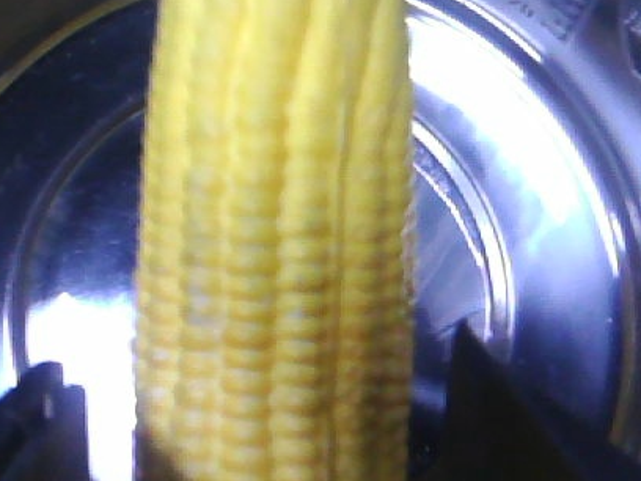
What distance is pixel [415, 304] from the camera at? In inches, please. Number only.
7.8
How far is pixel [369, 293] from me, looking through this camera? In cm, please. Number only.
11.1
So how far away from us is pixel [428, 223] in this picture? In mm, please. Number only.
201
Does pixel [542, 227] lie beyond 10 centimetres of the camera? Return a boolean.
True
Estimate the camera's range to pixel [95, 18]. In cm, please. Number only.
19.1
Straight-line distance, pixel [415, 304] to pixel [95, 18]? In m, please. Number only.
0.109
